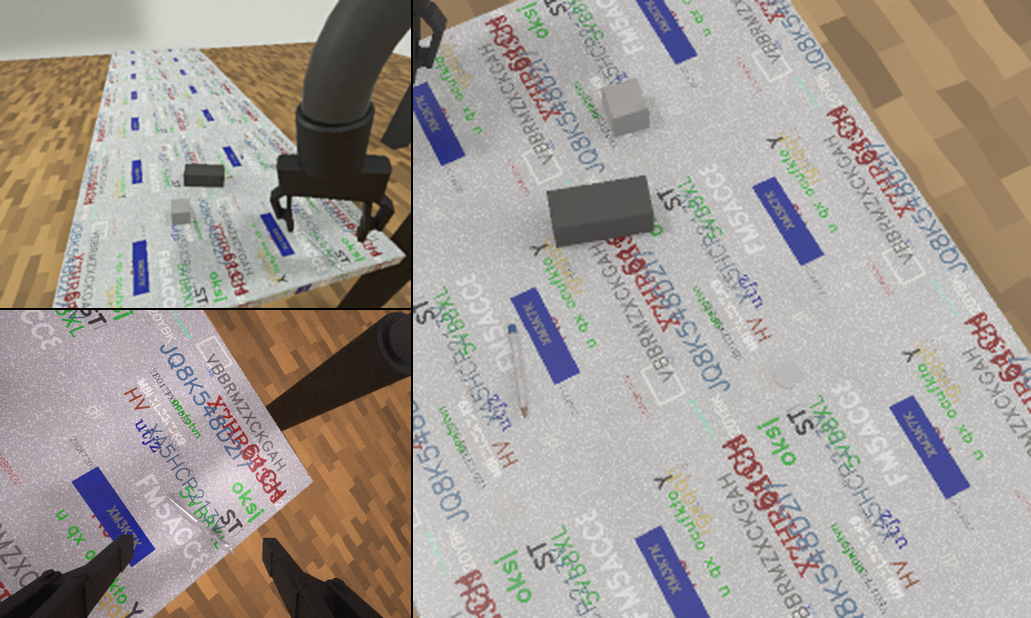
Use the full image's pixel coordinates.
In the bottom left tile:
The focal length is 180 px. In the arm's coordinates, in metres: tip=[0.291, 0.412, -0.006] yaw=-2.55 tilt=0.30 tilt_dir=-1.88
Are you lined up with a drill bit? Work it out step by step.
Drill bit: at (197, 522)
Spot straight below the gripper: (188, 528)
Gap right in the image ~ 0.006 m
Gap up in the image ~ 0.008 m
Image right, in the arm's axes = (cos(yaw), sin(yaw)) = (cos(-2.55), sin(-2.55)) = (-0.830, -0.558)
Image up, in the arm's axes = (-sin(yaw), cos(yaw)) = (0.558, -0.830)
Move = gap right * image right + gap up * image up = 0.006 * (-0.830, -0.558) + 0.008 * (0.558, -0.830) = (-0.001, -0.010) m
Target = tip + move = (0.291, 0.412) + (-0.001, -0.010) = (0.290, 0.402) m
Distance to move = sqrt((-0.001)**2 + (-0.010)**2) = 0.010 m
Lined up (within 0.02 m)? 0.010 < 0.02, so yes
